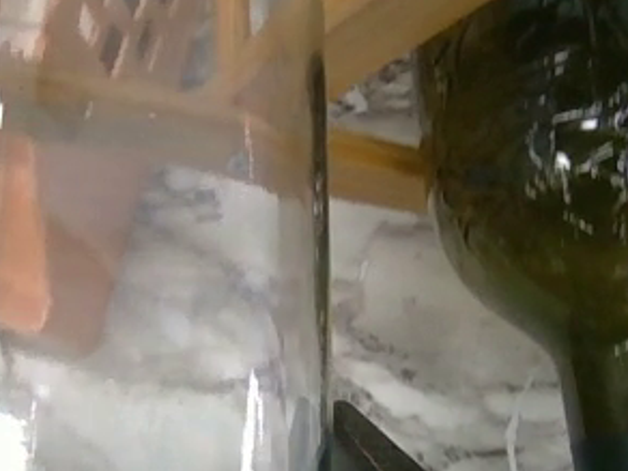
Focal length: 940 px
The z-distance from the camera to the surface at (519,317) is 202 mm.
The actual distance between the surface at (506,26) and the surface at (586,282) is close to 52 mm.
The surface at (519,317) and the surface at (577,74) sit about 50 mm from each other.
